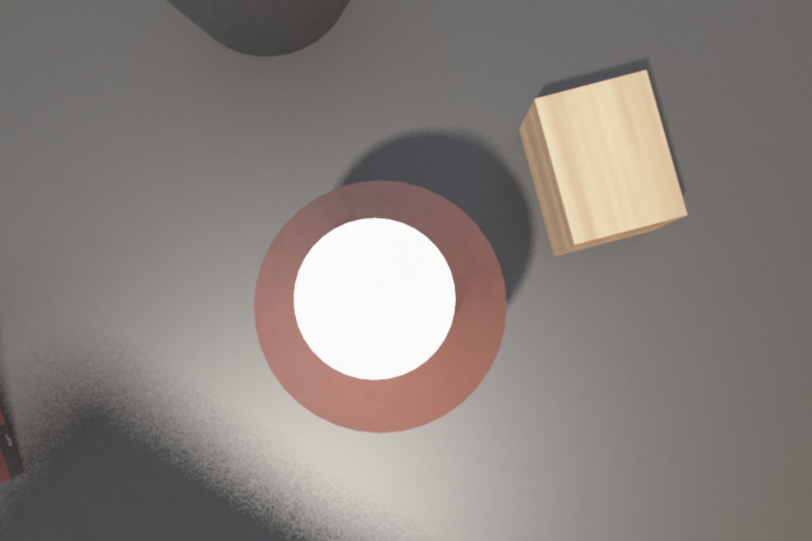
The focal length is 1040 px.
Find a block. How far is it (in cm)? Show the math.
Pixel: (600, 163)
Edges: (580, 87), (621, 238)
Size in pixels = √((621 - 580)² + (238 - 87)²) = 156 px
Actual size ≈ 4.4 cm
Distance = focal length × actual size / size in pixels = 1040 × 4.4 / 156 = 29.3 cm
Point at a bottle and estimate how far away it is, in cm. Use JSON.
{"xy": [380, 306], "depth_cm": 19.4}
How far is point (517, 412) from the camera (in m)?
0.325
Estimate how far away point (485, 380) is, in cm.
32.6
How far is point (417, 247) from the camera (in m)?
0.195
